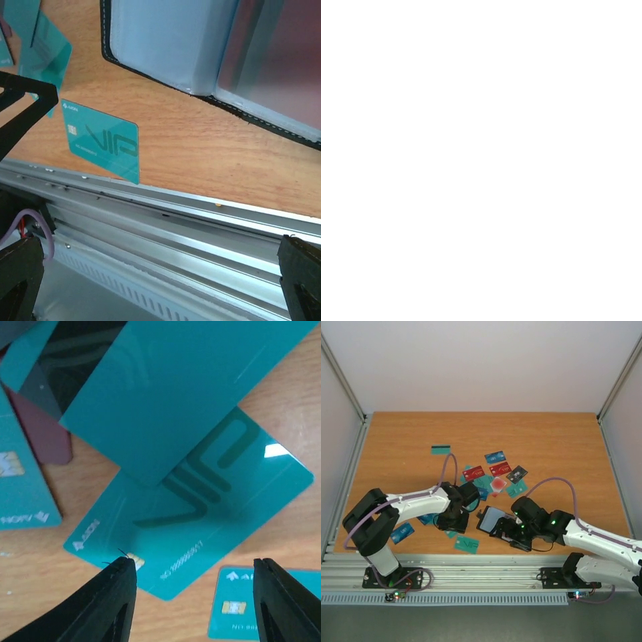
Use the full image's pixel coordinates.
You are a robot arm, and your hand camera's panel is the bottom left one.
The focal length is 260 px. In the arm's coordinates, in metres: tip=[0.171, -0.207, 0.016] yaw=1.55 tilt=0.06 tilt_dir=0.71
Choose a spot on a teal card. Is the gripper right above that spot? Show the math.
Teal card: pixel (203, 515)
Where the gripper would land: (194, 552)
Offset right in the image ≈ 0.003 m
Offset up in the image ≈ 0.018 m
Image right, in the arm's axes = (cos(yaw), sin(yaw)) = (cos(1.55), sin(1.55)) = (0.021, 1.000)
Image up, in the arm's axes = (-sin(yaw), cos(yaw)) = (-1.000, 0.021)
Move = offset right * image right + offset up * image up = 0.003 * (0.021, 1.000) + 0.018 * (-1.000, 0.021) = (-0.018, 0.003) m
New position = tip + move = (0.171, -0.207) + (-0.018, 0.003) = (0.153, -0.204) m
Distance to move = sqrt((-0.018)^2 + 0.003^2) = 0.018 m
Lined up (within 0.02 m)? 0.018 < 0.02, so yes
